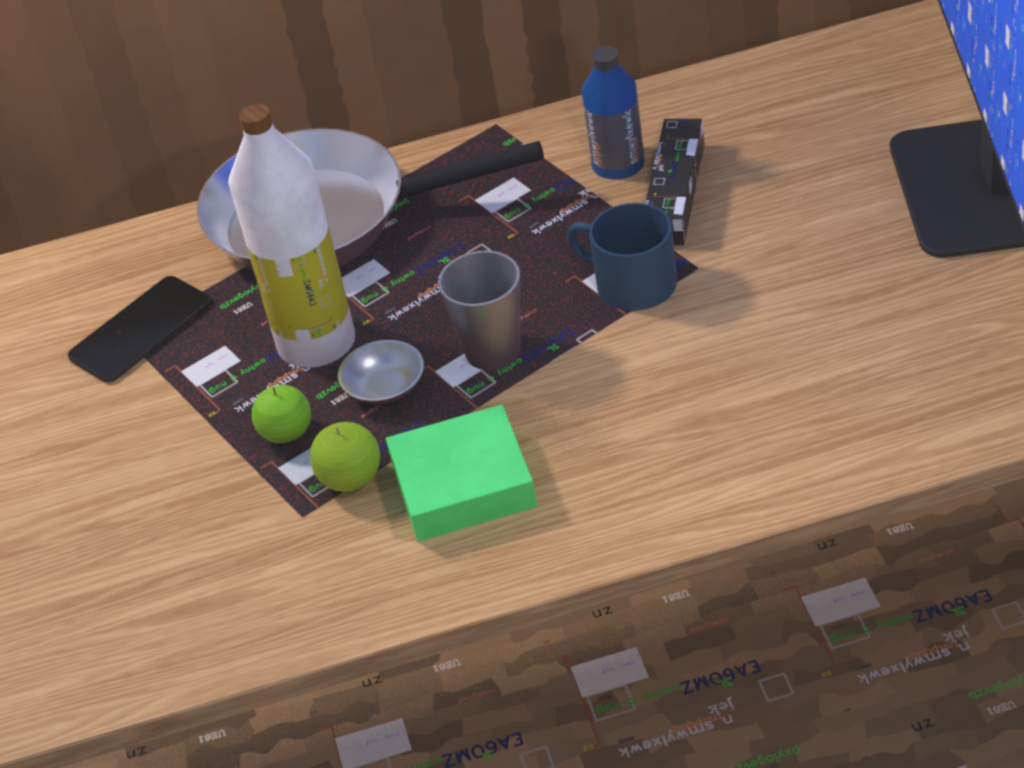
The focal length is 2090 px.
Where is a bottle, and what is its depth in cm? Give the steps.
Position in the image: (612, 117)
Opposite edges: (585, 116), (638, 109)
Size in pixels = √((638 - 585)² + (116 - 109)²) = 53 px
True size ≈ 6.0 cm
Depth = focal length × true size / size in pixels = 2090 × 6.0 / 53 = 236.6 cm
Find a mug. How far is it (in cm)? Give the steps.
Position in the image: (630, 255)
Opposite edges: (609, 208), (652, 307)
Size in pixels = √((652 - 609)² + (307 - 208)²) = 108 px
True size ≈ 11.9 cm
Depth = focal length × true size / size in pixels = 2090 × 11.9 / 108 = 230.3 cm
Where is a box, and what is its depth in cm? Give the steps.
Position in the image: (677, 172)
Opposite edges: (651, 174), (696, 183)
Size in pixels = √((696 - 651)² + (183 - 174)²) = 46 px
True size ≈ 5.2 cm
Depth = focal length × true size / size in pixels = 2090 × 5.2 / 46 = 236.3 cm
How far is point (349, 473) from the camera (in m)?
2.08
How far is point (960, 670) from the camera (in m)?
2.71
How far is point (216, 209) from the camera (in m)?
2.44
